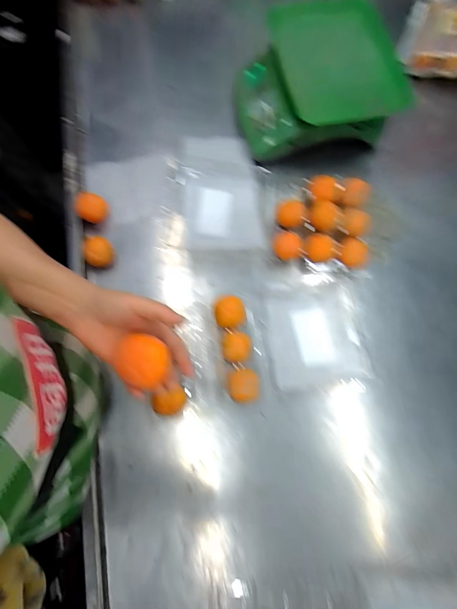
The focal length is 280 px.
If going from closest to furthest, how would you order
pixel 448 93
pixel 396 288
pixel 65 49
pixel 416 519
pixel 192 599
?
1. pixel 192 599
2. pixel 416 519
3. pixel 396 288
4. pixel 65 49
5. pixel 448 93

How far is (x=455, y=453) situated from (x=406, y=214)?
1.480ft

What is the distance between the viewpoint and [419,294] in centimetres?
56.1

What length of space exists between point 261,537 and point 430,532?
0.264 metres

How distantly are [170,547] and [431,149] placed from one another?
0.942m

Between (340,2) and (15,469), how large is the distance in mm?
940

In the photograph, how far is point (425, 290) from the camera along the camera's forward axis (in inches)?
22.27

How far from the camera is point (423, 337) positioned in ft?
1.772

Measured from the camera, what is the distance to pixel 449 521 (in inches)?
17.51

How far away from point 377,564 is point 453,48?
3.409ft

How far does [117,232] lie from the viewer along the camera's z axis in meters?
0.549

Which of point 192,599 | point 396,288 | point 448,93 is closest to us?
point 192,599

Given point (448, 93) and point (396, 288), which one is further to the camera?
point (448, 93)

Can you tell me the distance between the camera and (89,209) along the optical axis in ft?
1.718

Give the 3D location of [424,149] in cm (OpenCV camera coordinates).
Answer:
(43.4, -34.6, 65.8)

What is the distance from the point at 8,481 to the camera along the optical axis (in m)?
0.183

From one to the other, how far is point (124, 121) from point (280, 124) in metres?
0.358

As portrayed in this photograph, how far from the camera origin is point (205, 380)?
0.482m

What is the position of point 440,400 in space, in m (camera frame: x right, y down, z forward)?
(0.369, 0.170, 0.504)

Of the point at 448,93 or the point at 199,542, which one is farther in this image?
the point at 448,93

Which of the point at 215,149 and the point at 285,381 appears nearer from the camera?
the point at 285,381

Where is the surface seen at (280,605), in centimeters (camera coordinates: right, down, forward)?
(7.3, 43.3, 39.0)

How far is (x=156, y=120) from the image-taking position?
64.8 centimetres
